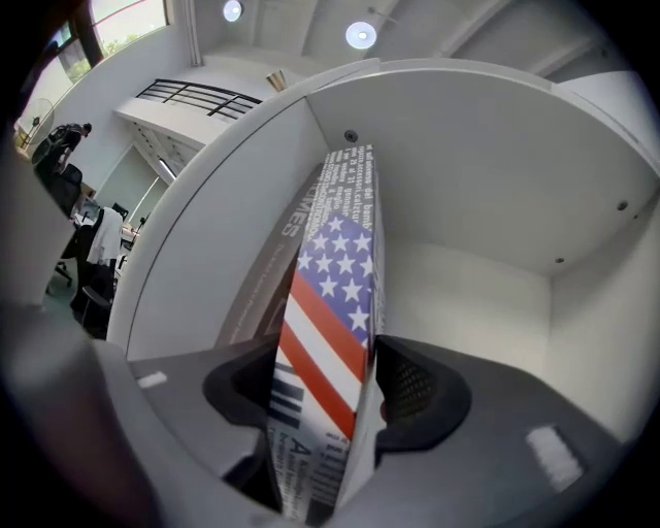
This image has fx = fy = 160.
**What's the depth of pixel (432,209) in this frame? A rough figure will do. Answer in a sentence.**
In this image, the depth of pixel (432,209) is roughly 183 millimeters.

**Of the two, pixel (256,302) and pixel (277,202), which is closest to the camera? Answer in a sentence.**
Looking at pixel (256,302) and pixel (277,202), the camera sits closer to pixel (256,302).

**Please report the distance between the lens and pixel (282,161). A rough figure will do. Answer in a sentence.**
Pixel (282,161) has a depth from the camera of 121 millimeters.

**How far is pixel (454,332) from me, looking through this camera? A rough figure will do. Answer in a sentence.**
Pixel (454,332) lies at roughly 180 millimeters from the camera.

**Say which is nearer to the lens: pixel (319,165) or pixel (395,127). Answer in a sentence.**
Of the two, pixel (319,165) and pixel (395,127), the one nearest the camera is pixel (395,127).

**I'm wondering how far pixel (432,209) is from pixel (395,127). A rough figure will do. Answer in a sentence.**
The distance separating pixel (395,127) and pixel (432,209) is roughly 117 millimeters.

